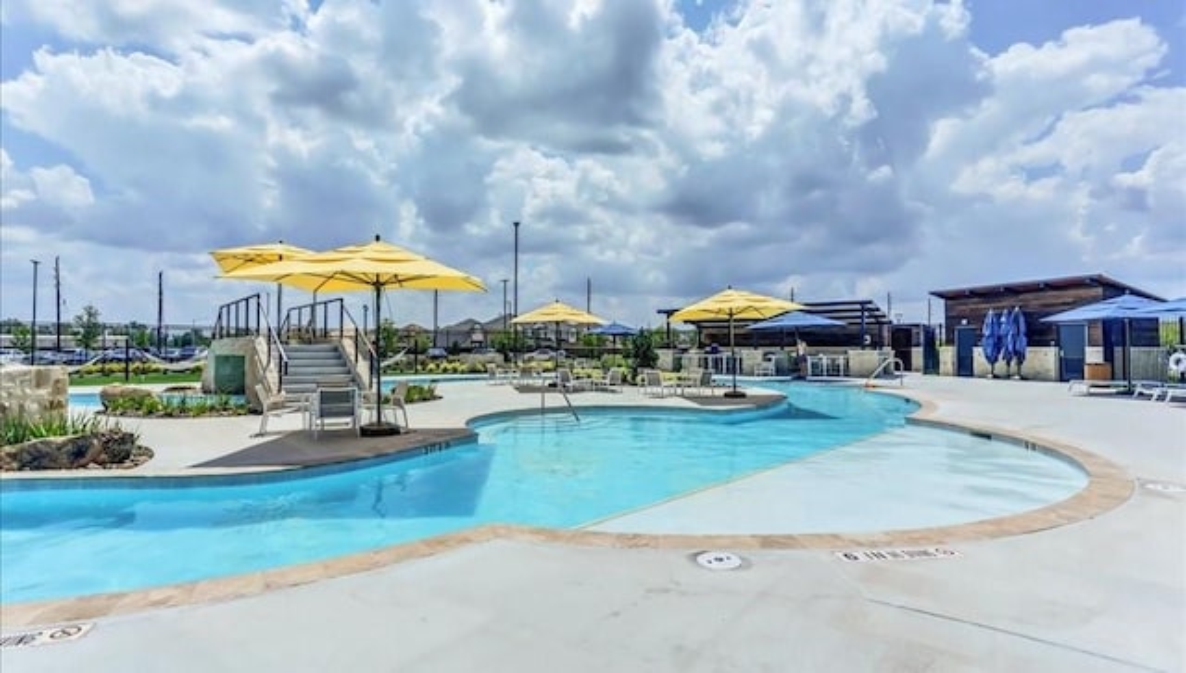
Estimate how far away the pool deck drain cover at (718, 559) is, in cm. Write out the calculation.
Endpoints: (694, 561), (744, 561)
Actual size ≈ 27.3 cm
Size in pixels = 744 − 694 = 50 px
Focal length ≈ 640 px
Depth = focal length × actual size / size in pixels = 640 × 27.3 / 50 = 349.4 cm
